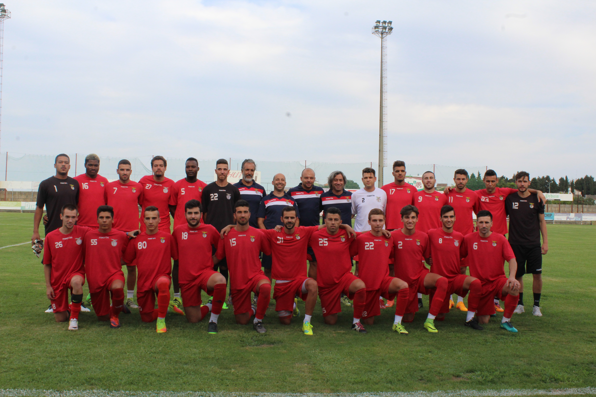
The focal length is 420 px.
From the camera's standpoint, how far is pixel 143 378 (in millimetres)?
3387

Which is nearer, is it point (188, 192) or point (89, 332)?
point (89, 332)

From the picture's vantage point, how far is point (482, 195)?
644cm

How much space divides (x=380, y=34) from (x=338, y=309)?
2726cm

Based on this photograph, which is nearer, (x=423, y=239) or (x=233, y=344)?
(x=233, y=344)

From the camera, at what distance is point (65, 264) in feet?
16.7

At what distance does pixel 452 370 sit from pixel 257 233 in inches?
104

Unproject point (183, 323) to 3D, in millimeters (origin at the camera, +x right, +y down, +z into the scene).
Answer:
(-1363, 1496, 5047)

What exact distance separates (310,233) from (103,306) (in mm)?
2618

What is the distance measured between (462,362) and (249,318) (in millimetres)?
2456

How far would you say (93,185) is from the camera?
5.94 m

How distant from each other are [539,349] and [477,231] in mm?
1655

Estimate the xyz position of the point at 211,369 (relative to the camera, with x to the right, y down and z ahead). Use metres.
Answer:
(-0.74, 1.46, 3.61)

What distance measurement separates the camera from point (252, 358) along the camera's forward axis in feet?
12.8

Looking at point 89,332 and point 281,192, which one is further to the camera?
point 281,192

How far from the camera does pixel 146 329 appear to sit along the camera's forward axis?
187 inches

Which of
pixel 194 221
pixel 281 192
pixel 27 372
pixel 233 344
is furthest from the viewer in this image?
pixel 281 192

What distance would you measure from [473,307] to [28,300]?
602cm

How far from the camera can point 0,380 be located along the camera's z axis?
10.7ft

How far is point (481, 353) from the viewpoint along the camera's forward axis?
4102 millimetres

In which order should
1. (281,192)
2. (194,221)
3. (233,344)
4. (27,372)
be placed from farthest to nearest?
(281,192) > (194,221) > (233,344) > (27,372)

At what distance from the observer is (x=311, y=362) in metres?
3.82

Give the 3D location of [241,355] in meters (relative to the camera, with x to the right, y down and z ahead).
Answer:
(-0.53, 1.48, 3.98)
